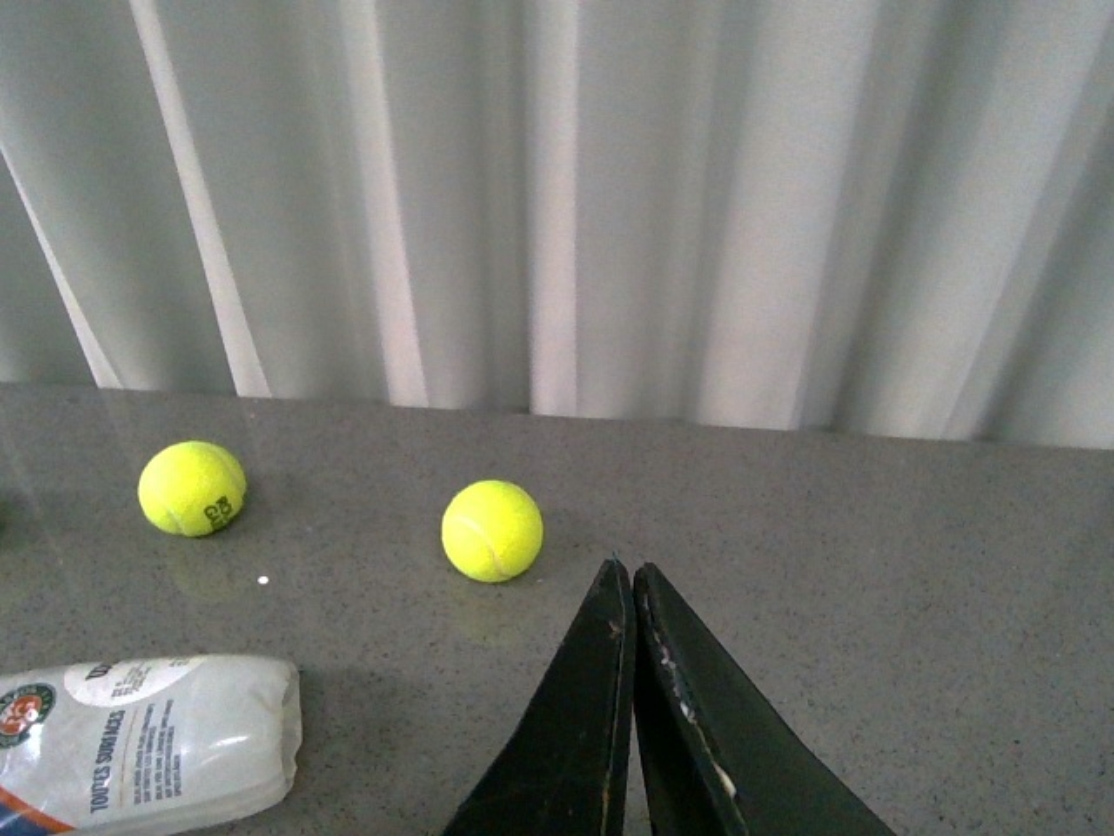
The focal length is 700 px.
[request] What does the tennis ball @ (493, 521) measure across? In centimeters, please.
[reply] 6.6 centimetres.
